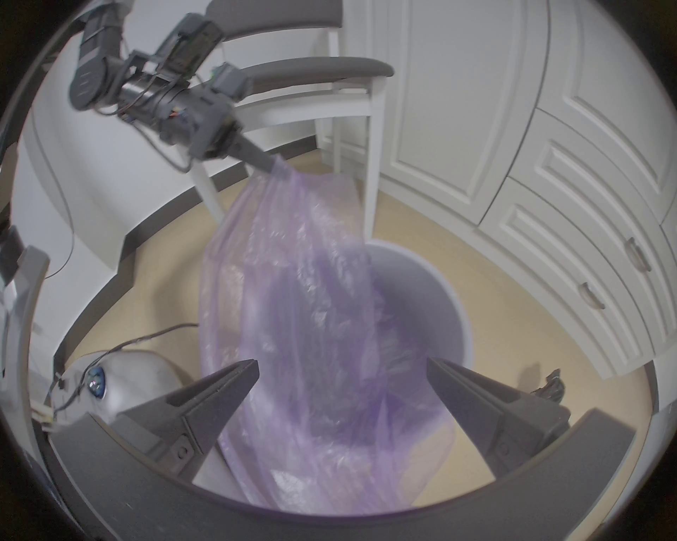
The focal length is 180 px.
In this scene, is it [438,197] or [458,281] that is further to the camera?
[438,197]

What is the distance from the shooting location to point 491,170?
0.338 m

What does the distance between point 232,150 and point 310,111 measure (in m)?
0.169

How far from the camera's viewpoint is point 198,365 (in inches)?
13.94

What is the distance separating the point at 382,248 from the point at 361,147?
0.608m

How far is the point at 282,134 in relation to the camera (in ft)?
2.735

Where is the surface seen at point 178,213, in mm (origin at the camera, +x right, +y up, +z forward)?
(-797, 285, 706)

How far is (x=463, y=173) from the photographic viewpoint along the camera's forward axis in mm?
406

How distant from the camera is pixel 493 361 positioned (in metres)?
0.325

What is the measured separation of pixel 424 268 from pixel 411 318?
0.292 ft

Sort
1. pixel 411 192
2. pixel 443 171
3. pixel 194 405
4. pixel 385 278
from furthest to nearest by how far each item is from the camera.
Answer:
pixel 411 192, pixel 443 171, pixel 385 278, pixel 194 405

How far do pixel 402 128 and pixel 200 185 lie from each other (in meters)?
0.562

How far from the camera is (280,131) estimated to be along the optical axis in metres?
0.814

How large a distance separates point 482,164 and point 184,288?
935mm

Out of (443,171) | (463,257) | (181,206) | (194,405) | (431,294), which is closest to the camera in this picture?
(194,405)

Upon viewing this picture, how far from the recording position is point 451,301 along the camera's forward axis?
177 millimetres

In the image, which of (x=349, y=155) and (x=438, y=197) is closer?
(x=438, y=197)

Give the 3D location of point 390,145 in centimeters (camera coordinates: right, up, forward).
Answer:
(17.8, 42.1, 52.9)

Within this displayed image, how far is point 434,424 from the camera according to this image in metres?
0.109

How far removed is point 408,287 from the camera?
0.234 meters

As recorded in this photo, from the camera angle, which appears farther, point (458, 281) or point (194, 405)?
point (458, 281)

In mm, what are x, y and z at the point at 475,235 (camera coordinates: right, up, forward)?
(434, 112, 489)

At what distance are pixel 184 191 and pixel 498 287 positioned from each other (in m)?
1.310
